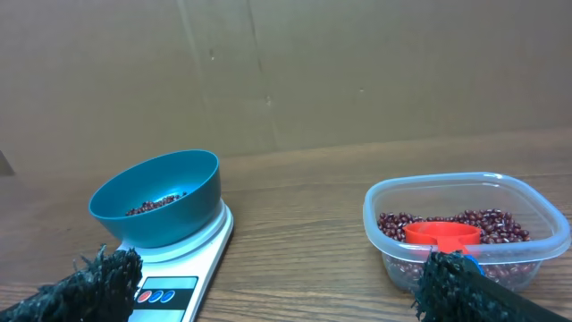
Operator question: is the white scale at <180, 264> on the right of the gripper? no
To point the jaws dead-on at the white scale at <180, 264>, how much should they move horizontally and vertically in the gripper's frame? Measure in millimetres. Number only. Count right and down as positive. [-125, 186]
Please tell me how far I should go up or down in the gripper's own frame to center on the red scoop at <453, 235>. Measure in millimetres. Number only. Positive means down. 93
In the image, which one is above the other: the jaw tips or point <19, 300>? the jaw tips
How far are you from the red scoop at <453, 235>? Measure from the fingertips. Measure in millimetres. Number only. 218
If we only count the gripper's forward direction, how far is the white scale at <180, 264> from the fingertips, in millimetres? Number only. 190
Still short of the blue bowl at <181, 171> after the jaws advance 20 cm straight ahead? yes
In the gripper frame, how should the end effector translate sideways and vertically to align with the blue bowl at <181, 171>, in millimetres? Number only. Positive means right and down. [-165, 138]
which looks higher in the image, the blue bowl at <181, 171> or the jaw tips the blue bowl at <181, 171>
